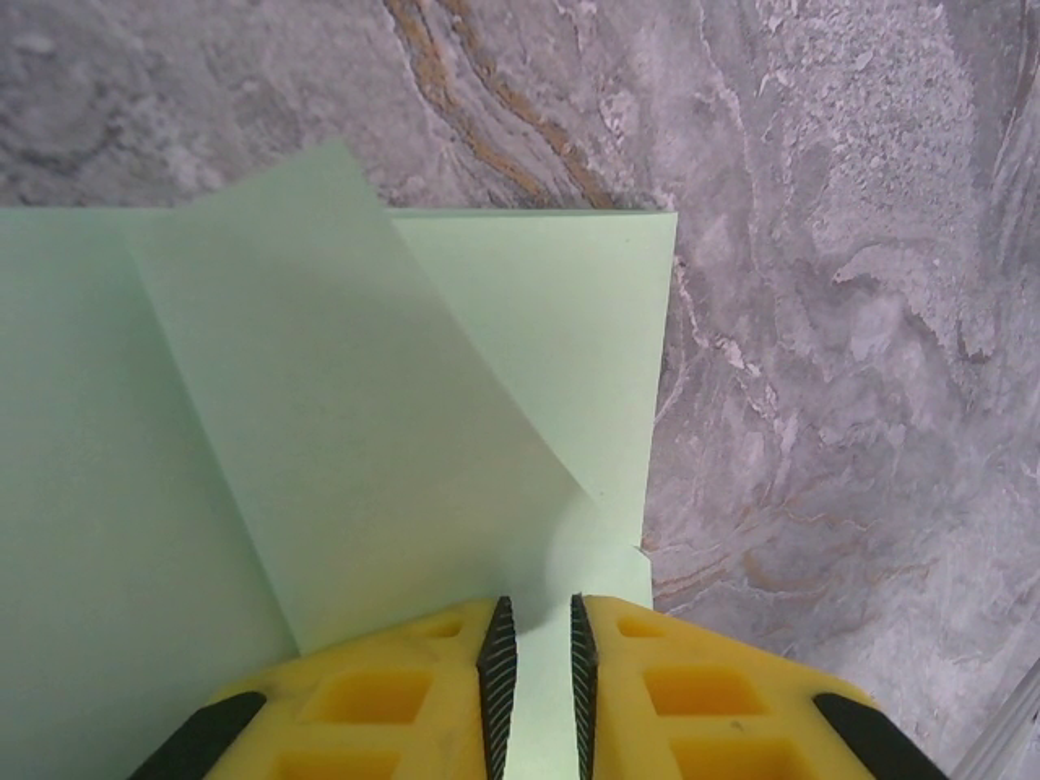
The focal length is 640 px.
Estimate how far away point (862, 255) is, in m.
0.134
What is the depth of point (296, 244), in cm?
6.0
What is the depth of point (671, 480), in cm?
11.1
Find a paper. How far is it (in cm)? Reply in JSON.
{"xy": [424, 394], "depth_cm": 7.3}
